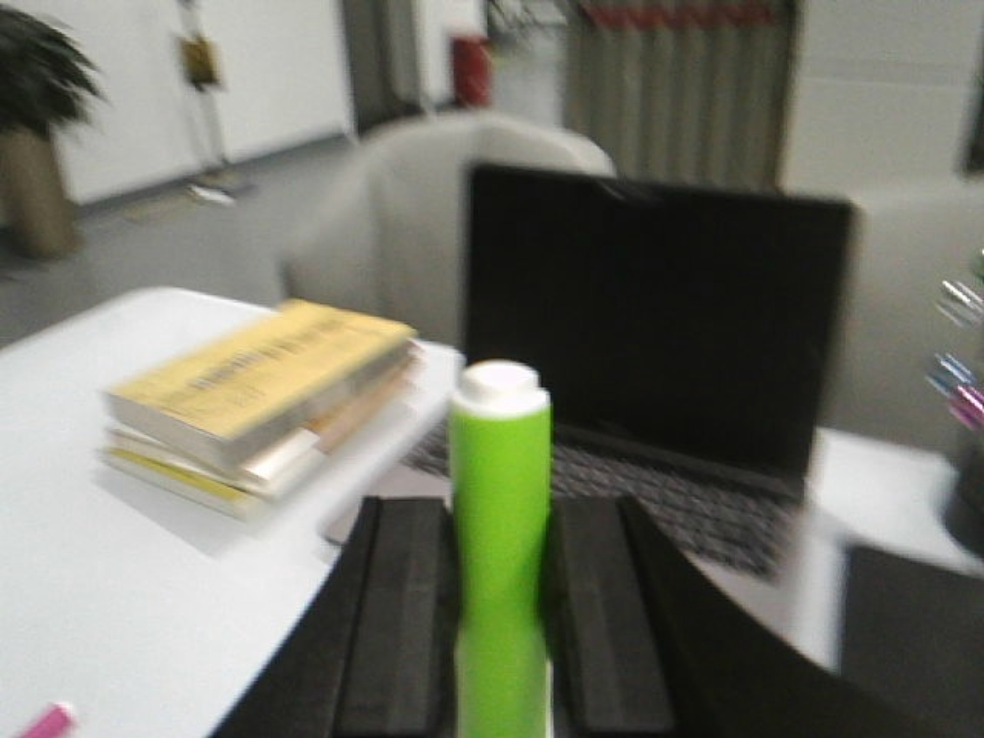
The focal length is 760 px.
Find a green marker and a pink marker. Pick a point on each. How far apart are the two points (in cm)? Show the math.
Green marker: at (500, 406), depth ≈ 10.0 cm
Pink marker: at (59, 715), depth ≈ 38.9 cm
Difference across the image ≈ 28.3 cm
Depth difference = 38.9 - 10.0 = 28.9 cm
Total distance = √(difference across the image² + depth difference²) = √(28.3² + 28.9²) = 40.4 cm
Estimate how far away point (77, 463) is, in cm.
61.8
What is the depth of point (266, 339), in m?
0.675
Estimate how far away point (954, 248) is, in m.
0.755
